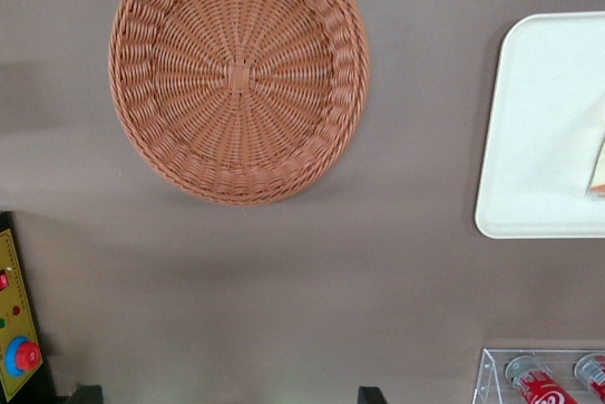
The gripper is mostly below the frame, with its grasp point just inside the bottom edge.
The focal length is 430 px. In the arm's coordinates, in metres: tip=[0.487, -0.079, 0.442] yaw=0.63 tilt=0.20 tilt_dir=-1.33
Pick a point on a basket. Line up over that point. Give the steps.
Basket: pixel (238, 82)
Where the gripper would land: (279, 186)
Gap right in the image ≈ -0.050 m
Gap up in the image ≈ 0.121 m
Image right, in the arm's axes = (cos(yaw), sin(yaw)) = (cos(0.63), sin(0.63)) = (0.808, 0.589)
Image up, in the arm's axes = (-sin(yaw), cos(yaw)) = (-0.589, 0.808)
Move = gap right * image right + gap up * image up = -0.050 * (0.808, 0.589) + 0.121 * (-0.589, 0.808) = (-0.112, 0.068) m
Goal = tip + move = (0.487, -0.079) + (-0.112, 0.068) = (0.375, -0.011) m
Distance to move = sqrt((-0.112)^2 + 0.068^2) = 0.131 m
Already lined up (within 0.02 m)? 0.131 >= 0.02, so no
